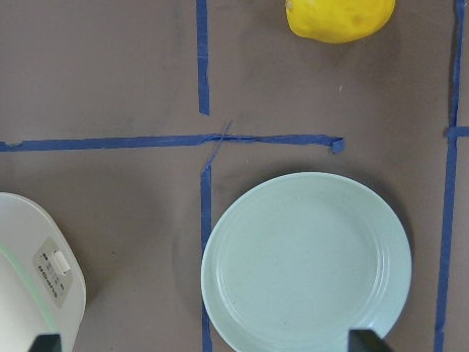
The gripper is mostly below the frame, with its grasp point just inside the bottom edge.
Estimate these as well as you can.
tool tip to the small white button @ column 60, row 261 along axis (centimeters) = 22.5
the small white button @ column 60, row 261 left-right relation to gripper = left
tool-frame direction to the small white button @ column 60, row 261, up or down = down
